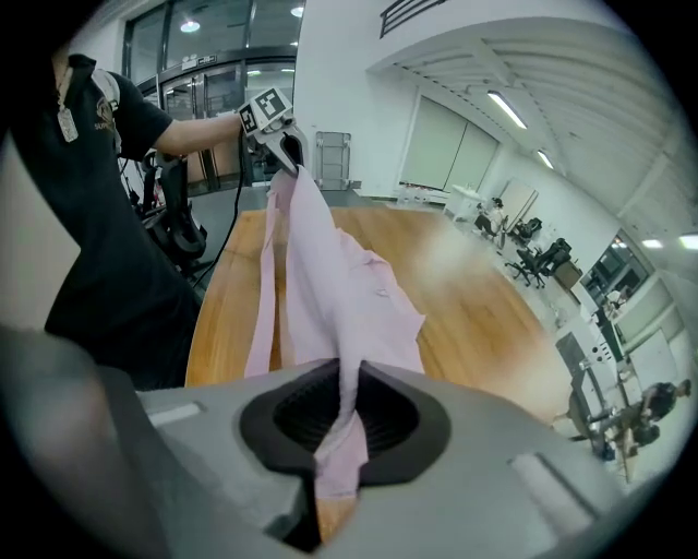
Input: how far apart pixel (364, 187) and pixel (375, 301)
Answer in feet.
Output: The direct distance between pixel (364, 187) and pixel (375, 301) works out to 12.3 ft.
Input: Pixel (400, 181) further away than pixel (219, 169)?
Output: Yes
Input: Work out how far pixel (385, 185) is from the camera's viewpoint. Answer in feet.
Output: Pixel (385, 185) has a depth from the camera of 11.5 ft.
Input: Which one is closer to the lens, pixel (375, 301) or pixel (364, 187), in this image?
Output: Comparing how far pixel (375, 301) and pixel (364, 187) are from the camera, the nearer is pixel (375, 301).
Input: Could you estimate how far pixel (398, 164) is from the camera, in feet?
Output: The depth of pixel (398, 164) is 10.5 ft.
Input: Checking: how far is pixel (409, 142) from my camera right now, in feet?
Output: The distance from the camera to pixel (409, 142) is 9.3 ft.
